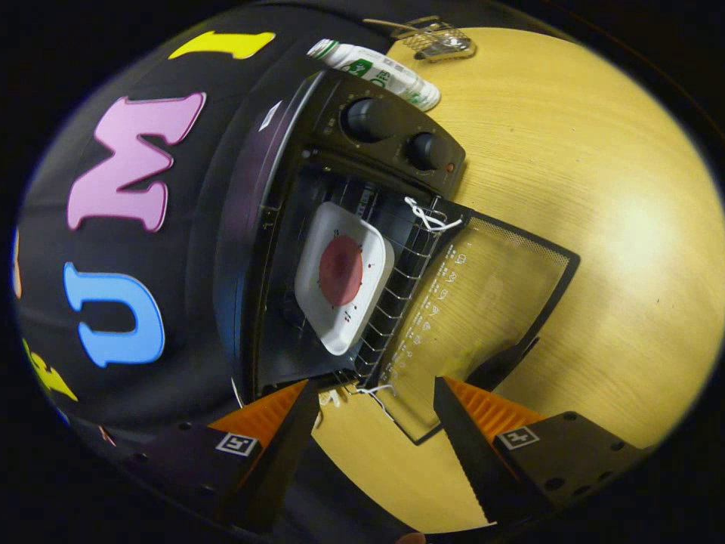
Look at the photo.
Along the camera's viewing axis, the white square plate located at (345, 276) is 25.3 cm out.
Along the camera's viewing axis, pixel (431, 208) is 22.8 cm out.
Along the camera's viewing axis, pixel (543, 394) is 17.0 cm out.
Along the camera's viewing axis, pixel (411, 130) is 16.0 cm out.
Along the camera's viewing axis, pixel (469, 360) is 23.6 cm out.
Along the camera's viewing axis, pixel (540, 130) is 16.6 cm out.
